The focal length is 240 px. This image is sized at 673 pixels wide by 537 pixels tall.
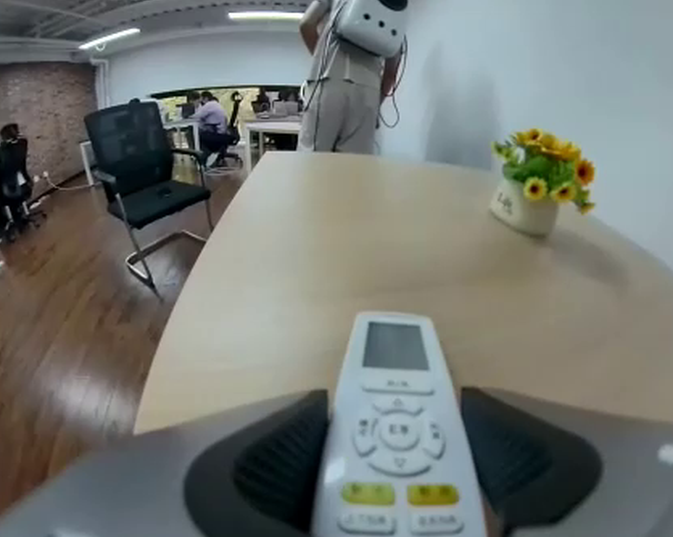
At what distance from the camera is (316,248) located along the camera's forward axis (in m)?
0.262

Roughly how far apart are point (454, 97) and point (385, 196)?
1367 mm

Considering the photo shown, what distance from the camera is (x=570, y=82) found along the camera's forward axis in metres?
0.497

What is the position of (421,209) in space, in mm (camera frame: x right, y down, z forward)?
(136, -98, 373)

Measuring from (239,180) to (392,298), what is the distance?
3.342 m

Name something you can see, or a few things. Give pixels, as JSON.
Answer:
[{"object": "remote control", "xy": [398, 492]}]

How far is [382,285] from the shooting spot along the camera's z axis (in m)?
0.212

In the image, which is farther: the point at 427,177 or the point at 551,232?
the point at 427,177

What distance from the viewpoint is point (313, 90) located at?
3.441ft

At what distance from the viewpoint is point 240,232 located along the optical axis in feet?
0.932

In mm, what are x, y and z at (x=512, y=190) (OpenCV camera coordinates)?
(286, -134, 325)

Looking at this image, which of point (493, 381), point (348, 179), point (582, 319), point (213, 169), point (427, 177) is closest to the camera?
point (493, 381)

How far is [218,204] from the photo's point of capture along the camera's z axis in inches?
93.42

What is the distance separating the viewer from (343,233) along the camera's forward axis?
0.955 feet

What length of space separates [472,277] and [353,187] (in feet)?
0.989

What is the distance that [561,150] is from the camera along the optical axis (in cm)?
25.7

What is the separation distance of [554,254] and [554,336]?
204 mm

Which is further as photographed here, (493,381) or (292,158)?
(292,158)
